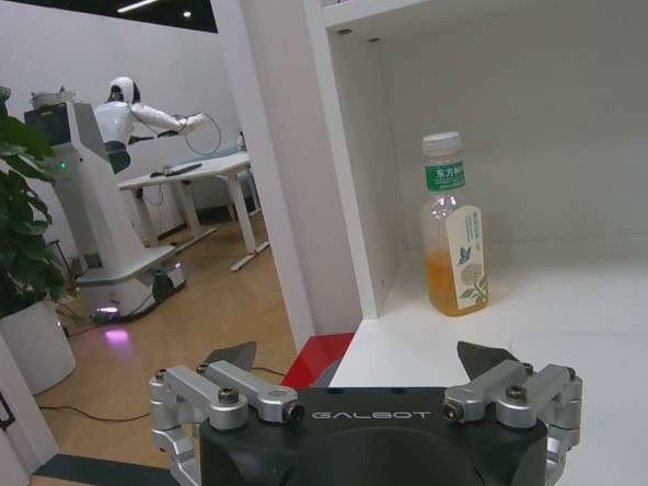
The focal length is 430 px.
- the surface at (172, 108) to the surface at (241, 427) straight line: 16 feet
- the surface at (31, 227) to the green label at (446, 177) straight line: 7 feet
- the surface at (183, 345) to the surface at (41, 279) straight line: 2 feet
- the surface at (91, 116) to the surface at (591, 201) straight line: 9 feet
